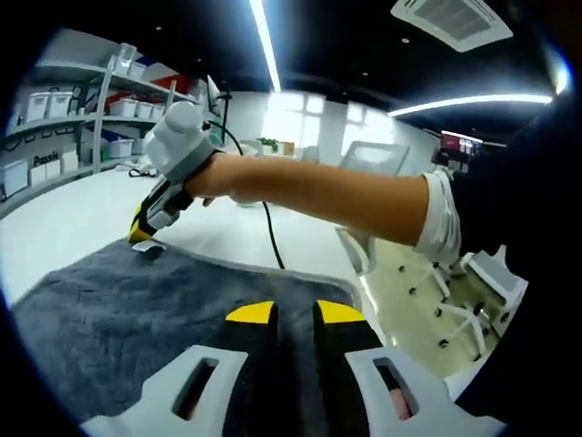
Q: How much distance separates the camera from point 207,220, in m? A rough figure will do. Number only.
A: 0.47
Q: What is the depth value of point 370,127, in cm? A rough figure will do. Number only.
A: 522
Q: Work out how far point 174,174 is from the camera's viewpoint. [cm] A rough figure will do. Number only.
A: 25
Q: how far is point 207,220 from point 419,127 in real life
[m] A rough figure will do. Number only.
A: 7.16
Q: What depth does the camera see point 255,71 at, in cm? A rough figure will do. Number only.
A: 358
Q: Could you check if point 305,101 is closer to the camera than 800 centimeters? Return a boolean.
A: True
